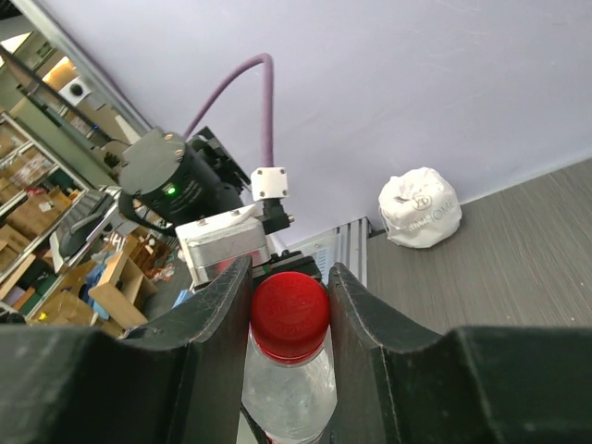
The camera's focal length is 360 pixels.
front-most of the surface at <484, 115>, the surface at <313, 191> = The surface at <484, 115>.
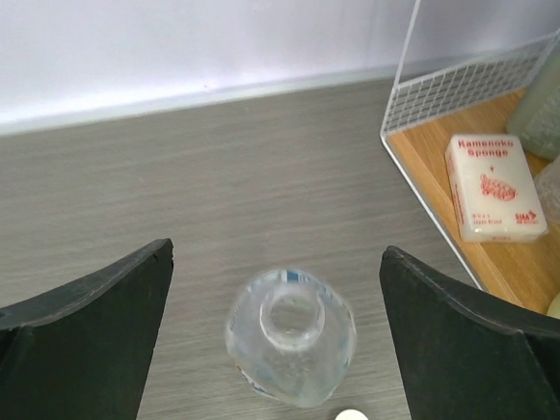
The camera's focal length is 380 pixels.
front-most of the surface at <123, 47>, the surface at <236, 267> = The surface at <236, 267>.
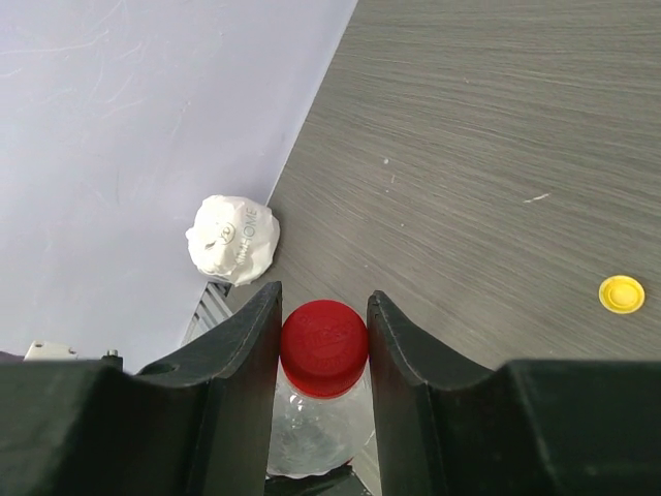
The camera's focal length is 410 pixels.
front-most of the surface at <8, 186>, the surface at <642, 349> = The surface at <642, 349>.
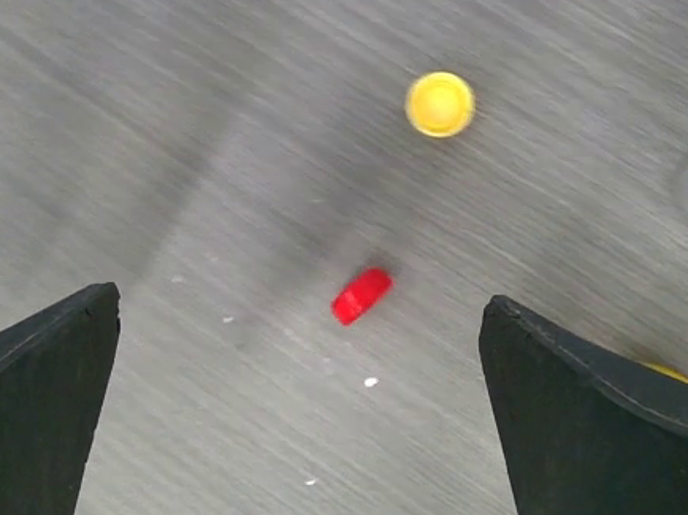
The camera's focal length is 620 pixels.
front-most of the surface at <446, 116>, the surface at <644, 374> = The surface at <644, 374>.
